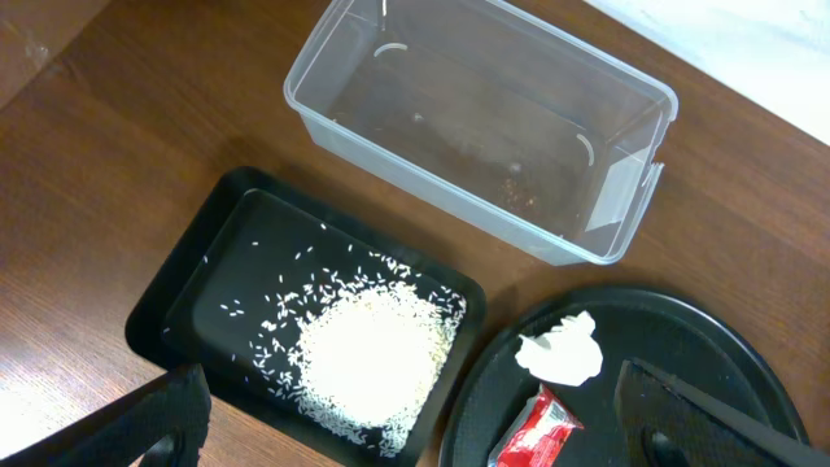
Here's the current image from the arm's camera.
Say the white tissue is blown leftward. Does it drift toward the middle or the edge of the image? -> the middle
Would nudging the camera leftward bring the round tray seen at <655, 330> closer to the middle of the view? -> no
